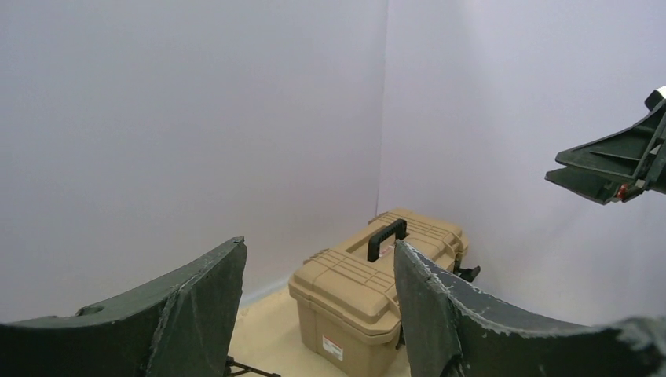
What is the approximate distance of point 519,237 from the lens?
0.890 meters

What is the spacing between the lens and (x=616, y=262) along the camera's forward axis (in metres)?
0.744

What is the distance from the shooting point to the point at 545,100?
771 millimetres

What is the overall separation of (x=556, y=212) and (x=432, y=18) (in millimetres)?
602

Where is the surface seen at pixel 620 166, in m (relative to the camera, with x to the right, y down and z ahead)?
(0.327, -0.029, 0.386)

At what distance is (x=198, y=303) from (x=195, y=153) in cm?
71.6

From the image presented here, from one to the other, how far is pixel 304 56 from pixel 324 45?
7.3cm

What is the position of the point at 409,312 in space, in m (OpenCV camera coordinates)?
(0.024, 0.042, 0.116)

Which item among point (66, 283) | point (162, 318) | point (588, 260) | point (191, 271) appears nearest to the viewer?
point (162, 318)

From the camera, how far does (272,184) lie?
2.974ft

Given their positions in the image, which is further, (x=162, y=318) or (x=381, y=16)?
(x=381, y=16)

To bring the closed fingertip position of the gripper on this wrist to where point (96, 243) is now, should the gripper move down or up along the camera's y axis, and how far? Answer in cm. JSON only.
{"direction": "down", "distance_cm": 8.0}

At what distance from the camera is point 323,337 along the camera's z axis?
72.4 cm

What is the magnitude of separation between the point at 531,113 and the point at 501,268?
1.406 feet

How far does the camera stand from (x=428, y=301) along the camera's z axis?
0.092 m

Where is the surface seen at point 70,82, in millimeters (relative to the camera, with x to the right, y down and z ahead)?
(-459, -187, 572)

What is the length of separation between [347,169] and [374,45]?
1.252 feet

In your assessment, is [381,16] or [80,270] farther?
[381,16]

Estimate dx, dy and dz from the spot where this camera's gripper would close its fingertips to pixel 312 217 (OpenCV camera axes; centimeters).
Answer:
(-7.2, 5.5, 88.9)

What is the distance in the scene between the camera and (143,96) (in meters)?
0.648

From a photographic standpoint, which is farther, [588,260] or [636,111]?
[588,260]

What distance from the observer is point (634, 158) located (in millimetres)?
378

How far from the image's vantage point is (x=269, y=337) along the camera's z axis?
2.682 feet

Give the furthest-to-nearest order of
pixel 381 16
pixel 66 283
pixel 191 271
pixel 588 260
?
pixel 381 16 > pixel 588 260 > pixel 66 283 > pixel 191 271

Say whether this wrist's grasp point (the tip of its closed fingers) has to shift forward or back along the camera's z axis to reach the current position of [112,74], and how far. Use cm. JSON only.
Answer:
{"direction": "forward", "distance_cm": 45.9}

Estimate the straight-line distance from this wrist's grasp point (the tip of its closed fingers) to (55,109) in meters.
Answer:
0.656

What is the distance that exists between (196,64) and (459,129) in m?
0.683
